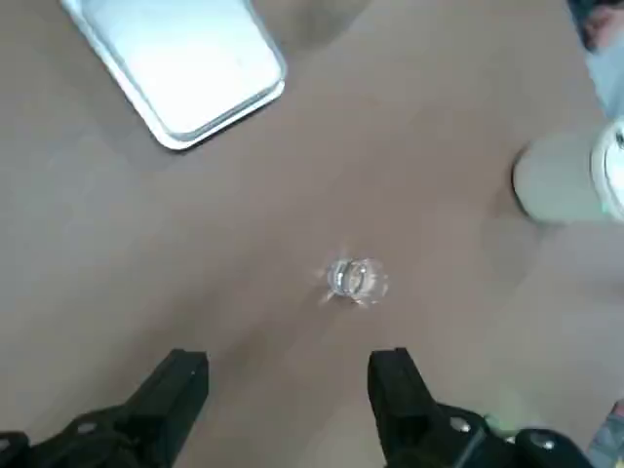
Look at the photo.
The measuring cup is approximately 2.3 in in width.
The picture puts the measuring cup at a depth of 17.8 in.
